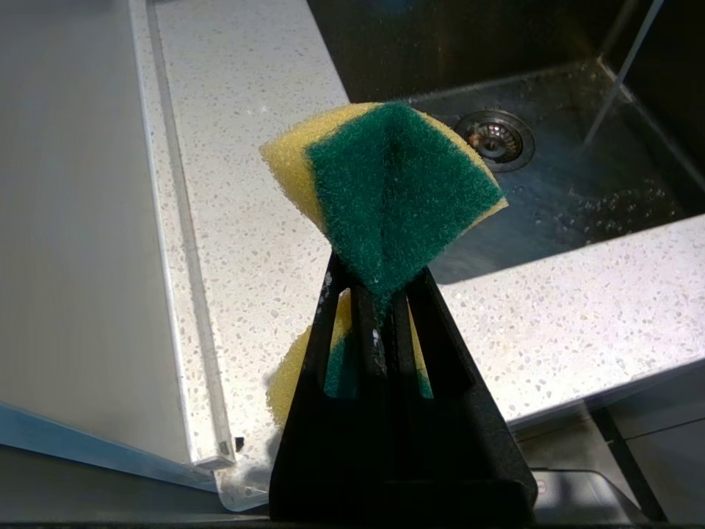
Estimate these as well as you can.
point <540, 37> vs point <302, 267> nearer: Point <302, 267>.
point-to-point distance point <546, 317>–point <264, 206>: 21.6 cm.
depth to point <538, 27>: 69.3 cm.
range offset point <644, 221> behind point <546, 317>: 32.8 cm.
